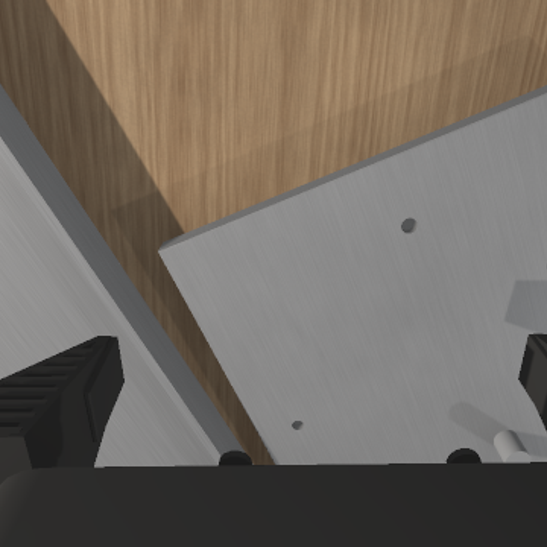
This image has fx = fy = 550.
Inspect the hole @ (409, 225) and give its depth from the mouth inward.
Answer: Approx. 0.4 centimeters.
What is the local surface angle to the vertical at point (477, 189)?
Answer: Approx. 90°.
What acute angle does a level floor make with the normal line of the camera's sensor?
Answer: Approx. 67°.
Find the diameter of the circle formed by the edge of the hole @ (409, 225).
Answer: Approx. 0.6 centimeters.
